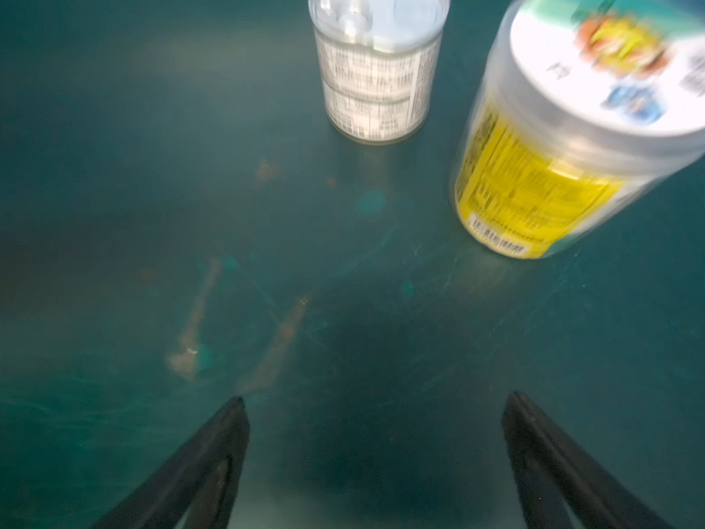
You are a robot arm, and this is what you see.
Q1. Can you measure the spot at (60, 374) to the yellow-labelled jar at pixel (587, 137) (inches)?
A1. about 9.5 inches

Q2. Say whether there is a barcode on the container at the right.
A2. Yes, there is a barcode near the bottom of its label.

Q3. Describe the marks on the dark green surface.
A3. The surface has faint scratches and a few brownish streaks.

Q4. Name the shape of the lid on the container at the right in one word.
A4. Round

